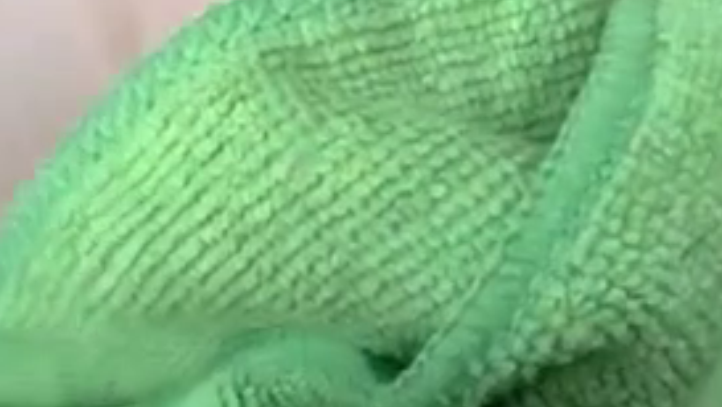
[request] How far off is the surface at <25, 400> from whoever took this picture? Reply in plain English.
[reply] I'd estimate 13.7 centimeters.
[request] How far off is the lime green towel at <353, 273> from whoever took this picture? Reply in plain English.
[reply] I'd estimate 10.4 centimeters.
[request] How far off is the surface at <186, 236> from whoever took this picture? Reply in plain English.
[reply] I'd estimate 11.0 centimeters.
[request] How far off is the surface at <556, 188> from whoever took this picture? Reply in plain English.
[reply] I'd estimate 9.4 centimeters.
[request] How far off is the surface at <675, 11> from whoever took this picture? Reply in plain English.
[reply] I'd estimate 9.6 centimeters.
[request] How far off is the surface at <643, 114> from whoever took this picture? Reply in plain English.
[reply] I'd estimate 9.1 centimeters.
[request] Report the point-to-point distance between the lime green towel at <353, 273> and the surface at <186, 236>. Reply in plain English.
[reply] Somewhere around 2.2 centimeters.
